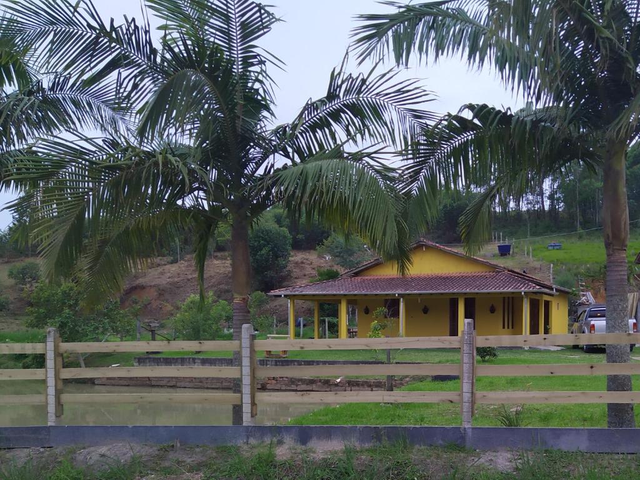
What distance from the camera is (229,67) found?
24.8 feet

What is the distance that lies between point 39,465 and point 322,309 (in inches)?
1384

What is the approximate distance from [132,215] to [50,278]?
50.7 inches

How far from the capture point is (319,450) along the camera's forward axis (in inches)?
263

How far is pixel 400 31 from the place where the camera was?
7.42m

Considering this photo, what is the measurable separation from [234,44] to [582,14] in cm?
376

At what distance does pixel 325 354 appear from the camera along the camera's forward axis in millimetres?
23234

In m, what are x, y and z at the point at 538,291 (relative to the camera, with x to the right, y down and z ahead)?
(7.47, 1.76, 22.55)

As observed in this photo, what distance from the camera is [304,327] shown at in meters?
40.2

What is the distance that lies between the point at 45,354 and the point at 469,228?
230 inches

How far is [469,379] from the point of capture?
654 centimetres

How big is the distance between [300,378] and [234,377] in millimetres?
13724

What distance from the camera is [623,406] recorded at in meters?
6.98

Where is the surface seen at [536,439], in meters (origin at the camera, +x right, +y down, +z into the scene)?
(2.10, 1.93, 6.38)

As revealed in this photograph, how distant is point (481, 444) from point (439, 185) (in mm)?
2972

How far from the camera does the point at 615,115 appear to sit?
7098mm

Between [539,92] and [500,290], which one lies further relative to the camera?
[500,290]

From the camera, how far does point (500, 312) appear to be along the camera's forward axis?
86.1ft

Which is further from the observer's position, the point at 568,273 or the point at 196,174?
the point at 568,273

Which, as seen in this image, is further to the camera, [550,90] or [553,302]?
[553,302]

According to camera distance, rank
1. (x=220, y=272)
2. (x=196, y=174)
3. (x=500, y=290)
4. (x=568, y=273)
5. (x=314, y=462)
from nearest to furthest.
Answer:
(x=314, y=462)
(x=196, y=174)
(x=500, y=290)
(x=568, y=273)
(x=220, y=272)

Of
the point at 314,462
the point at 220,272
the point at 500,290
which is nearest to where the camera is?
the point at 314,462

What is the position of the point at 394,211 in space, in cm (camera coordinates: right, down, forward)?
(80, -30, 705)
